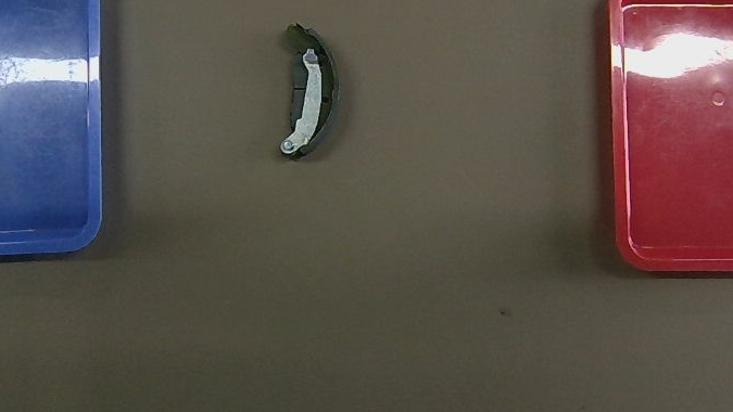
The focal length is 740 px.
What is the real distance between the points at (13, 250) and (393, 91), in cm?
45.7
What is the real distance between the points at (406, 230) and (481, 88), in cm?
18.6
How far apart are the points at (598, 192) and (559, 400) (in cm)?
23.5
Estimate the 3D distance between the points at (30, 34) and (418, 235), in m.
0.510
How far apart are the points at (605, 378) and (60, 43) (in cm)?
72.9
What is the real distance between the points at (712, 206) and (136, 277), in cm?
65.8
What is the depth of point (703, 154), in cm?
85.0
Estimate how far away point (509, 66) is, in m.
0.870
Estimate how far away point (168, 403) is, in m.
0.819
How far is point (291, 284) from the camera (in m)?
0.840
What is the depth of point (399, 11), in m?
0.876
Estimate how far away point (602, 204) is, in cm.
84.7
